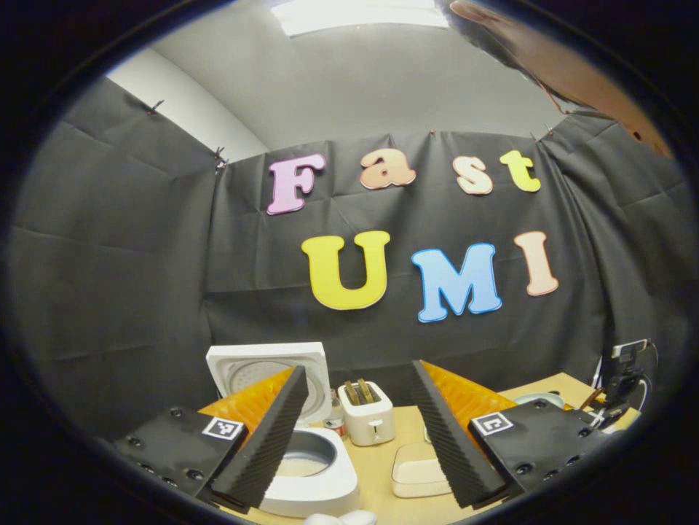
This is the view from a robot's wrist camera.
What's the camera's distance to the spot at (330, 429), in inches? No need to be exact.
21
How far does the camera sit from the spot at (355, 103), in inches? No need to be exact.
80
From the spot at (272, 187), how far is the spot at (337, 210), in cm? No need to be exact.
39
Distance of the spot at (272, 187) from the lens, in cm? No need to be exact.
109
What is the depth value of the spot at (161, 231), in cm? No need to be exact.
75
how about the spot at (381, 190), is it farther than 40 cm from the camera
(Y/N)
Y
